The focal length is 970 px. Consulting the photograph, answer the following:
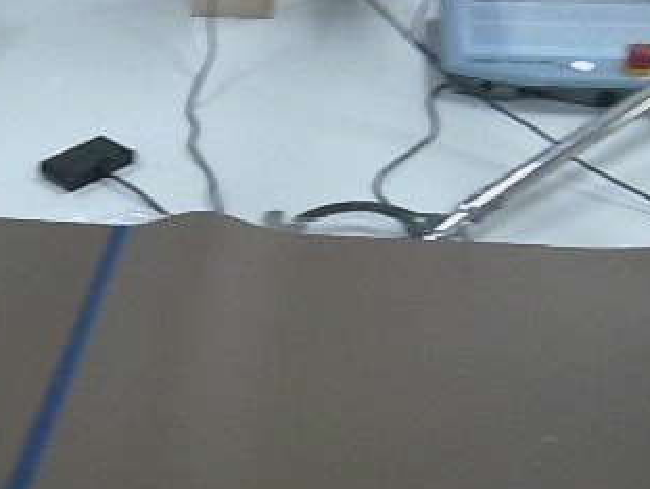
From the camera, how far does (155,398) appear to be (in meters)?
0.438

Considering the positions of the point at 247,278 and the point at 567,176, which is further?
the point at 567,176

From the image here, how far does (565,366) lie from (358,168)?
32.5 centimetres

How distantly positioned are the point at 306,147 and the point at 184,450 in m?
0.420

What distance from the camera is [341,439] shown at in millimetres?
425

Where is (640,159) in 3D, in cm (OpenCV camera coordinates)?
(24.0, -6.3, 78.9)

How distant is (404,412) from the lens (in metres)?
0.444

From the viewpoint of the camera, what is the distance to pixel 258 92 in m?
0.864

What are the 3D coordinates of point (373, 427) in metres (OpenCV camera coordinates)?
(0.022, 0.082, 0.434)

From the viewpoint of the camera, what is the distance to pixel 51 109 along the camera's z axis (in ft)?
2.673

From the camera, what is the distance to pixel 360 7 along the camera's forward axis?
102.3 centimetres

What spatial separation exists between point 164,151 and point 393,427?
15.94 inches

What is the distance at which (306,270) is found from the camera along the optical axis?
53.4 centimetres

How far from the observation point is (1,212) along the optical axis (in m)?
0.673

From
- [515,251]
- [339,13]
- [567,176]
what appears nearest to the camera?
[515,251]

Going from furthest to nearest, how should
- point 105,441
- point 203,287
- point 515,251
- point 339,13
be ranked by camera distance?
1. point 339,13
2. point 515,251
3. point 203,287
4. point 105,441

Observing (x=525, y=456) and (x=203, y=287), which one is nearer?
(x=525, y=456)

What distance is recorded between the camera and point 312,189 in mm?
738

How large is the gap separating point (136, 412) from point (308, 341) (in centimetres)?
9.8

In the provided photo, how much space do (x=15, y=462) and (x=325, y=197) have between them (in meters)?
0.379

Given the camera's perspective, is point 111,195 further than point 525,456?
Yes

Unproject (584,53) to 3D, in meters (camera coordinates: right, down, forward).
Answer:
(0.223, -0.165, 0.898)

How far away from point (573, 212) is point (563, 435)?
302mm
